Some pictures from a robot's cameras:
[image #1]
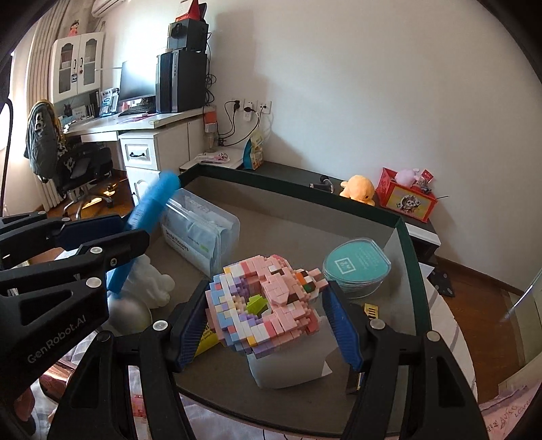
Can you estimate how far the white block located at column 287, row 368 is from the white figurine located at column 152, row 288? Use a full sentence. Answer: The straight-line distance between the white figurine located at column 152, row 288 and the white block located at column 287, row 368 is 109 mm.
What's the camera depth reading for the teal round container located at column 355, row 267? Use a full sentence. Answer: In camera coordinates, the teal round container located at column 355, row 267 has a depth of 178 mm.
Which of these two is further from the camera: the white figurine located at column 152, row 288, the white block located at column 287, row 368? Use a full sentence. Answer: From the camera's viewpoint, the farther of the white figurine located at column 152, row 288 and the white block located at column 287, row 368 is the white figurine.
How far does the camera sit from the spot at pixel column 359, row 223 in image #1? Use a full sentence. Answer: The spot at pixel column 359, row 223 in image #1 sits 243 mm from the camera.
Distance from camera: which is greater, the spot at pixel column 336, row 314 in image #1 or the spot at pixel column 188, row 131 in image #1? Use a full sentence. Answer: For the spot at pixel column 336, row 314 in image #1 versus the spot at pixel column 188, row 131 in image #1, the deeper object is the spot at pixel column 188, row 131 in image #1.
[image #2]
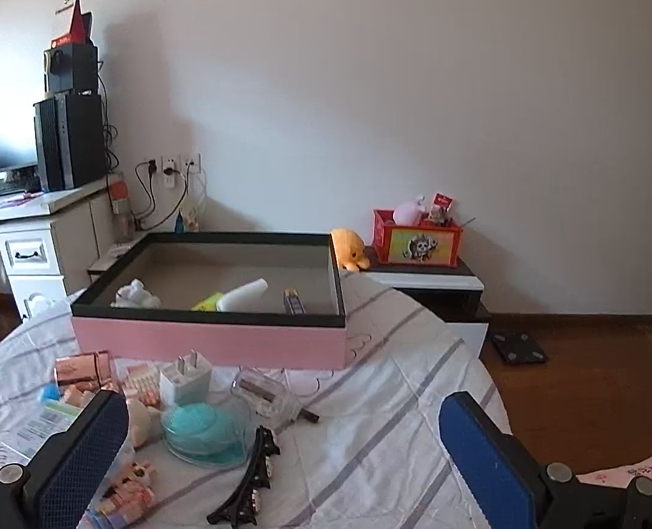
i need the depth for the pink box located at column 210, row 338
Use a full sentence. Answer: Measured from the camera, the pink box located at column 210, row 338 is 328 mm away.
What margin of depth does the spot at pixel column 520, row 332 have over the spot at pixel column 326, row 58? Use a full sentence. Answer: With the spot at pixel column 326, row 58 set to zero depth, the spot at pixel column 520, row 332 sits at 401 mm.
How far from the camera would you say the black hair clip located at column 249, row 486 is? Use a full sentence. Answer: The camera's distance to the black hair clip located at column 249, row 486 comes out to 210 mm.
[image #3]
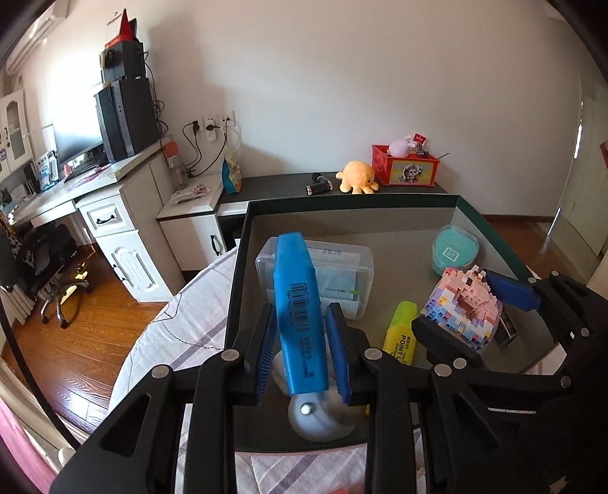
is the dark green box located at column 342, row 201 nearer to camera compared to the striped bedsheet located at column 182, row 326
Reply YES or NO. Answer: NO.
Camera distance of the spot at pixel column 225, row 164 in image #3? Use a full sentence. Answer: From the lens, the spot at pixel column 225, row 164 in image #3 is about 988 mm away.
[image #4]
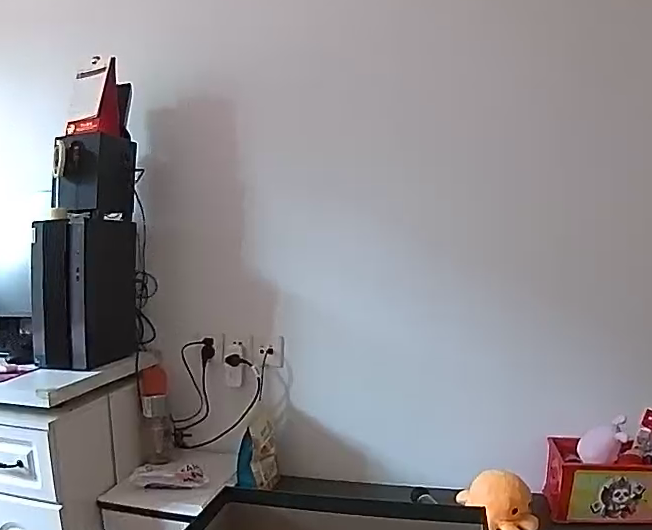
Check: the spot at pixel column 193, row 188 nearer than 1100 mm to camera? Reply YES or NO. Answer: NO.
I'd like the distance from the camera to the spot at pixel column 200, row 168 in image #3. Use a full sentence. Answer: The photo places the spot at pixel column 200, row 168 in image #3 at a depth of 1151 mm.
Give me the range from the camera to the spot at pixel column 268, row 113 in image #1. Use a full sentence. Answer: The camera sees the spot at pixel column 268, row 113 in image #1 at a depth of 1087 mm.
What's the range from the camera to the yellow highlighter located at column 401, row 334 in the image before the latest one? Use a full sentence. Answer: The yellow highlighter located at column 401, row 334 in the image before the latest one lies at roughly 148 mm from the camera.
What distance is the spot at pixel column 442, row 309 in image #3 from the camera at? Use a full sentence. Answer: The spot at pixel column 442, row 309 in image #3 appears at a camera distance of 113 mm.
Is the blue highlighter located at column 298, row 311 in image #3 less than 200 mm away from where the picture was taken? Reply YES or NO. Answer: YES.
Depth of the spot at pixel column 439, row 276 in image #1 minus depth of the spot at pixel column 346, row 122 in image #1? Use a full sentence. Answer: Depth-wise, the spot at pixel column 439, row 276 in image #1 exceeds the spot at pixel column 346, row 122 in image #1 by 159 mm.
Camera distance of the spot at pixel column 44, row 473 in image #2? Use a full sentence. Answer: Relative to the camera, the spot at pixel column 44, row 473 in image #2 sits at a depth of 53 mm.
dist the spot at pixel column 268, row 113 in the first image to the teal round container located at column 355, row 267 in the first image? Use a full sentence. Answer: As the crow flies, the spot at pixel column 268, row 113 in the first image to the teal round container located at column 355, row 267 in the first image is 1169 mm.
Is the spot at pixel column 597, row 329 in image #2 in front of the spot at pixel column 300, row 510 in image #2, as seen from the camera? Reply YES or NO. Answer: NO.
